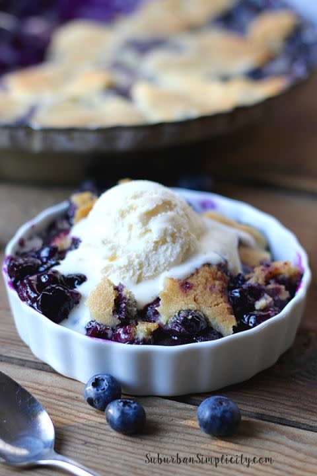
I'd like the distance from the camera to the blueberry at x=57, y=302.
Answer: 34.4 cm
What's the distance to the loose blueberry on table at x=218, y=416 from the camera position?
Answer: 32.5 cm
Any idea how far the scoop of vanilla ice cream at x=140, y=231 is from the blueberry at x=57, y=302?
Answer: 4.4 cm
How far is the scoop of vanilla ice cream from me, looking through this camera?
Answer: 36.0 cm
What distance is the dessert serving at x=150, y=268 from the camera at?
Answer: 35.6 cm
Which is further off, point x=312, y=172 or the browned topping piece at x=200, y=297?
Answer: point x=312, y=172
